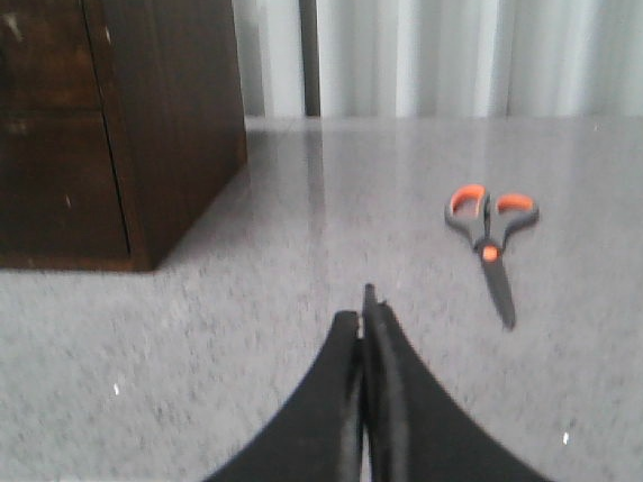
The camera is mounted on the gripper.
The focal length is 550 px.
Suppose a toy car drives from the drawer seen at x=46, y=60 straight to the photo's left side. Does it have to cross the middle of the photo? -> No.
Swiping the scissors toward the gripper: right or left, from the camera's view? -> Left.
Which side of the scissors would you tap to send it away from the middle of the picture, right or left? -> Left.
